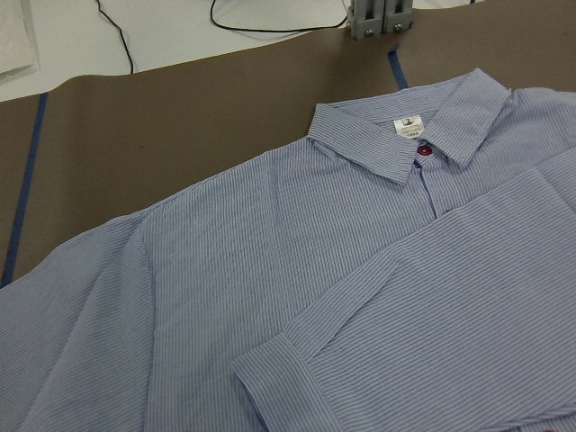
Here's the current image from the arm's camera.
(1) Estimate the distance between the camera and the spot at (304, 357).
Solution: about 30.4 centimetres
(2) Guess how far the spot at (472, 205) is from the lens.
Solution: about 35.0 centimetres
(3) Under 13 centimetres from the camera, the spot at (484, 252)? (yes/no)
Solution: no
